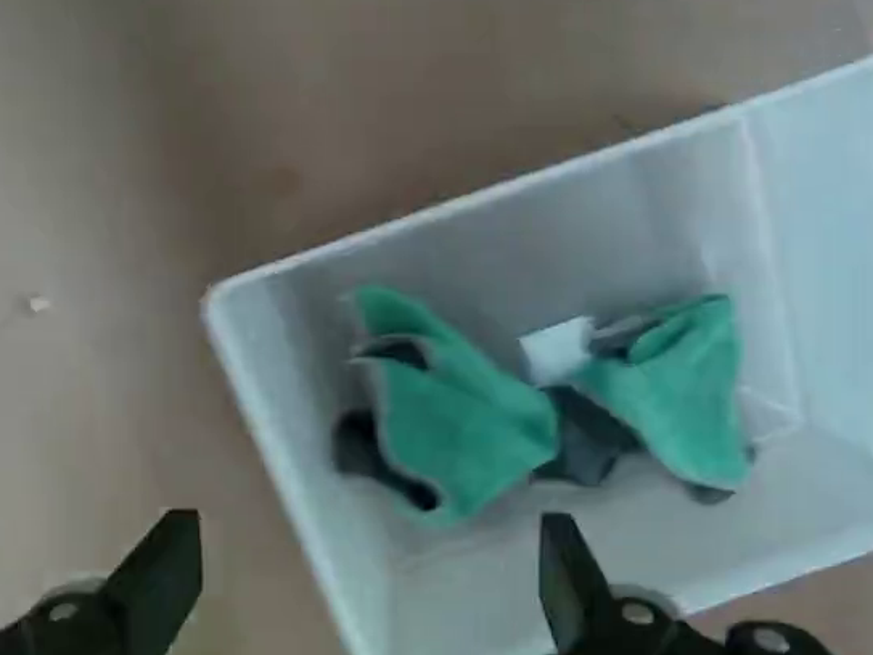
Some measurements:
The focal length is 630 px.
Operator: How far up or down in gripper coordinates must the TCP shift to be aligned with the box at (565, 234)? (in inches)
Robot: up 3.0 inches
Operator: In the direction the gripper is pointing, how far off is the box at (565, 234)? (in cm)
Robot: ~22.4 centimeters
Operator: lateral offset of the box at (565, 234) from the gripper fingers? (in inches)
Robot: right 3.8 inches
